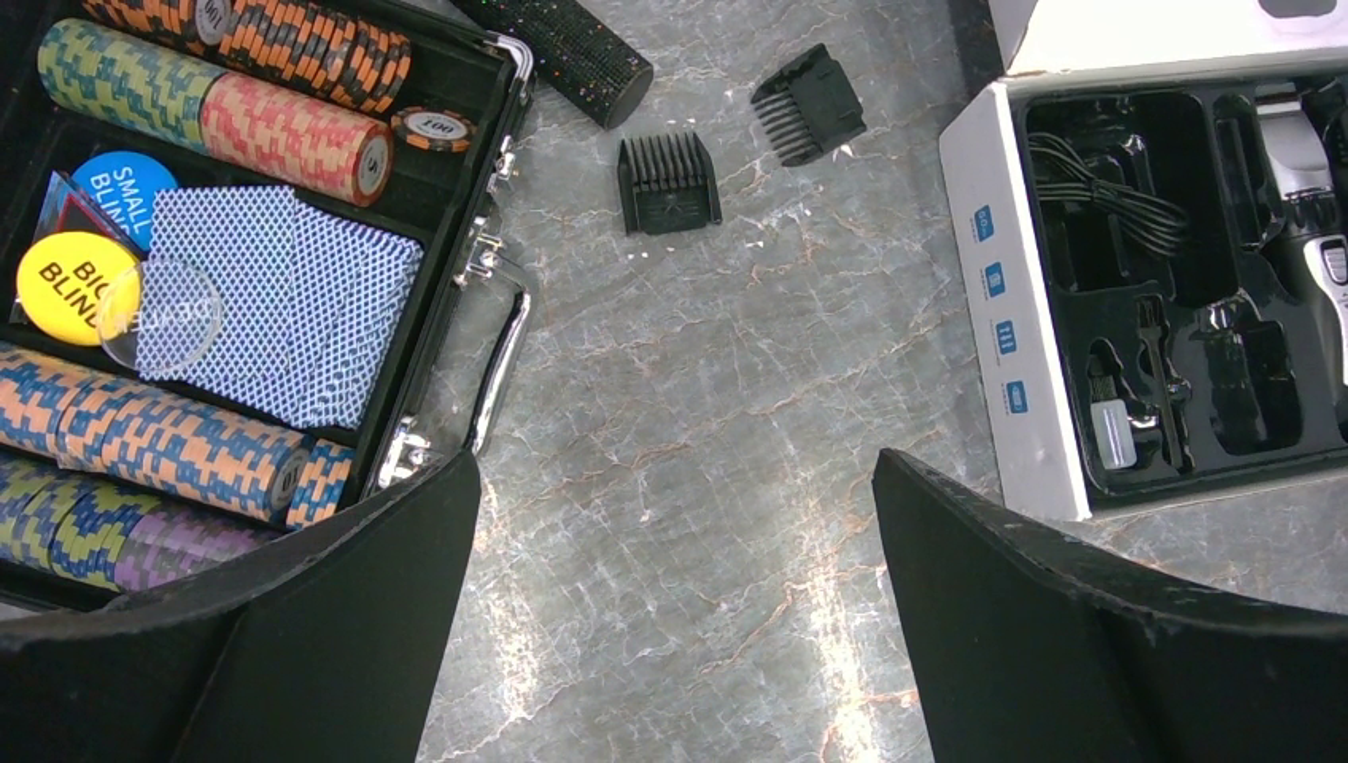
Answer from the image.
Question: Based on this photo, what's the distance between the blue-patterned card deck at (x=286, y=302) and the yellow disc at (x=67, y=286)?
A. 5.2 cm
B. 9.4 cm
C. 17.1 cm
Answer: B

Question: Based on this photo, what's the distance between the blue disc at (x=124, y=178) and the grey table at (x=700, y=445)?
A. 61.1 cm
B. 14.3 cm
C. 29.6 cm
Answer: C

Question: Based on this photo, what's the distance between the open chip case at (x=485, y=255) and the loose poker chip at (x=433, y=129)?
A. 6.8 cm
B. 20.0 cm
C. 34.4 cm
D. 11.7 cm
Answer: A

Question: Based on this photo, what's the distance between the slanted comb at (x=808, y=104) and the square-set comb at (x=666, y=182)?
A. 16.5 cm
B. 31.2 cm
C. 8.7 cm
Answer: C

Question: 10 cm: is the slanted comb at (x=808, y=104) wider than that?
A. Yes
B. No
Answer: B

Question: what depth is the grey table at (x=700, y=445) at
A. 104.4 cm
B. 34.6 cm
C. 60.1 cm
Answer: B

